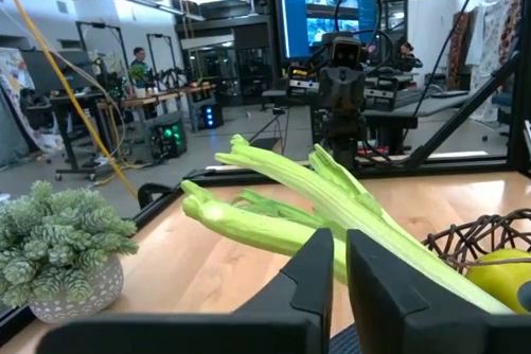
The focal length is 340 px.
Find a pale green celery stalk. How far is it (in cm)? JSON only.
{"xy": [334, 202], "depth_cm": 19.4}
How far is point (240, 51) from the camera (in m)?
5.550
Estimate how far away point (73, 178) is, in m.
4.216
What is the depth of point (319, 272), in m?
0.076
